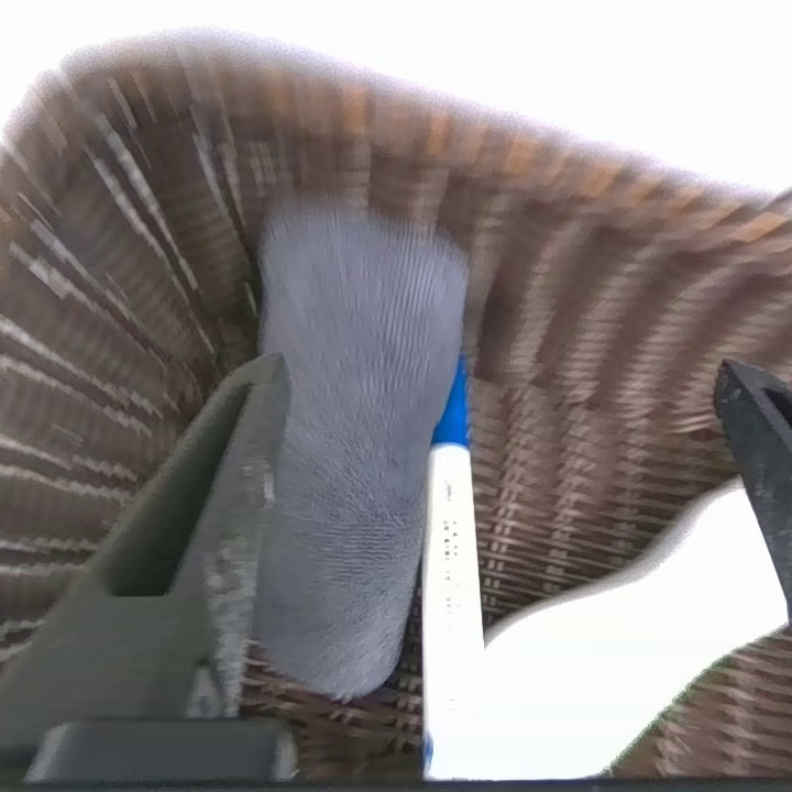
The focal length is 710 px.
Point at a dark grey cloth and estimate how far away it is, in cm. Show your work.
Location: (363, 273)
Edges: (357, 694), (364, 213)
Span in the image = sqrt((364 - 357)**2 + (694 - 213)**2) = 481 px
Real span ~ 12.8 cm
Depth = focal length * real span / span in the image = 710 * 12.8 / 481 = 18.9 cm
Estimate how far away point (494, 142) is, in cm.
16.8
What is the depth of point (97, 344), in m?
0.191
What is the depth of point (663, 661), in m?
0.224
